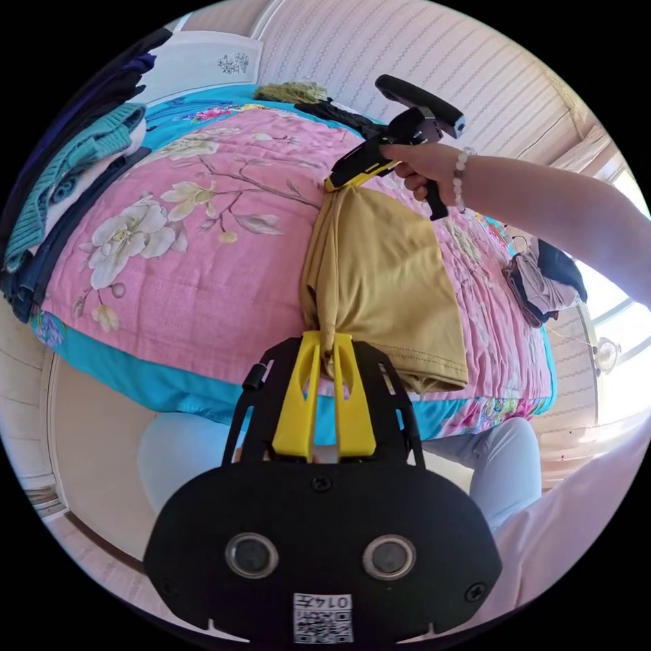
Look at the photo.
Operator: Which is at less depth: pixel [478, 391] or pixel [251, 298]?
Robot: pixel [251, 298]
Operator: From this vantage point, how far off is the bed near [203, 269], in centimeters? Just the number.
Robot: 17.2
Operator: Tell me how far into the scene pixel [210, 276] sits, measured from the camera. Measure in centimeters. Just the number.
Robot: 17.4
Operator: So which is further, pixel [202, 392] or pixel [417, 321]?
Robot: pixel [417, 321]
